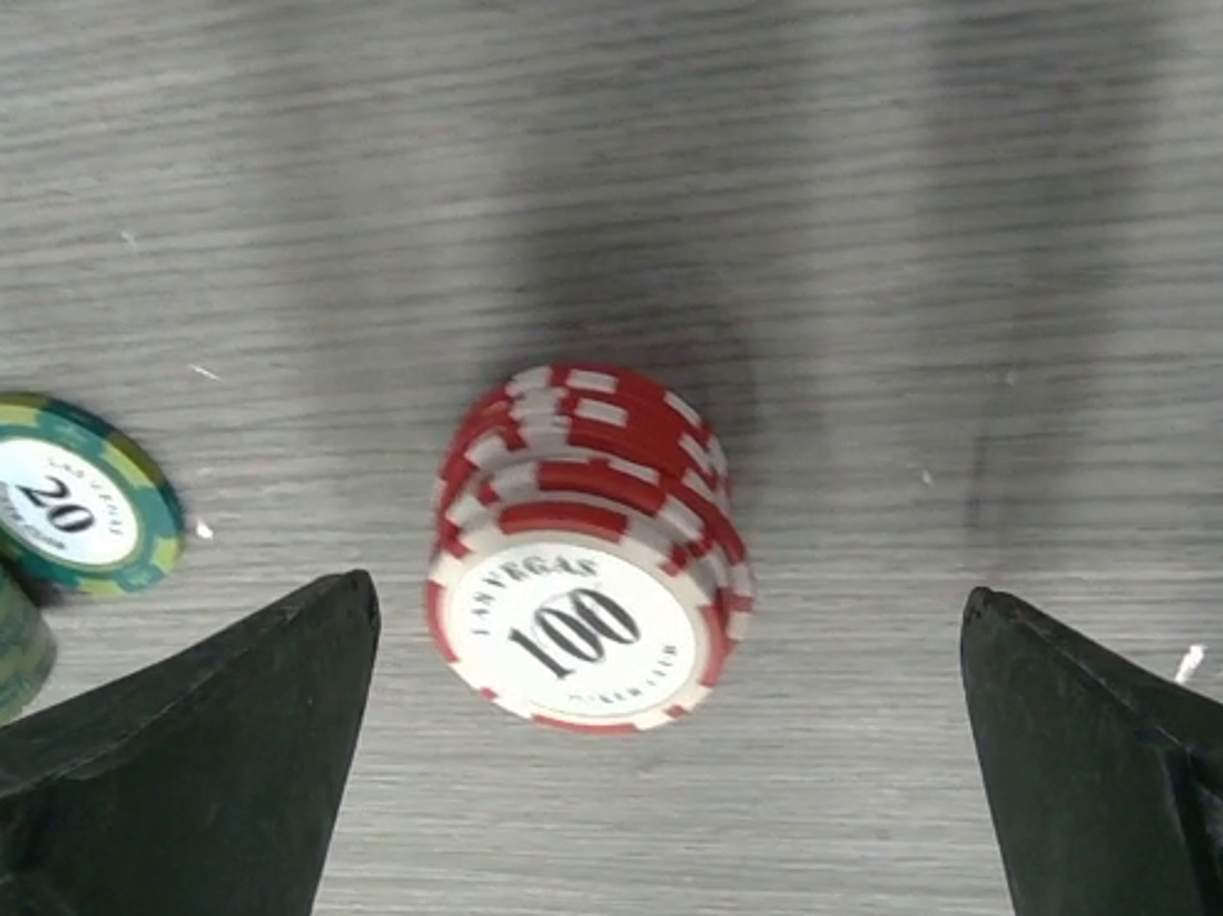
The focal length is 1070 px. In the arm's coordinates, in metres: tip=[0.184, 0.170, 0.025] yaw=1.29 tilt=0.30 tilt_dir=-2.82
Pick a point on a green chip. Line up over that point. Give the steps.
Green chip: at (60, 488)
Spot straight below the gripper: (660, 611)
Offset right in the image ≈ -0.101 m
Offset up in the image ≈ 0.000 m
Image right, in the arm's axes = (cos(yaw), sin(yaw)) = (cos(1.29), sin(1.29)) = (0.277, 0.961)
Image up, in the arm's axes = (-sin(yaw), cos(yaw)) = (-0.961, 0.277)
Move = offset right × image right + offset up × image up = -0.101 × (0.277, 0.961) + 0.000 × (-0.961, 0.277) = (-0.028, -0.097) m
Goal = tip + move = (0.184, 0.170) + (-0.028, -0.097) = (0.156, 0.073) m
Length of the move = √((-0.028)² + (-0.097)²) = 0.101 m
Already lined up (within 0.02 m)? 0.101 ≥ 0.02, so no
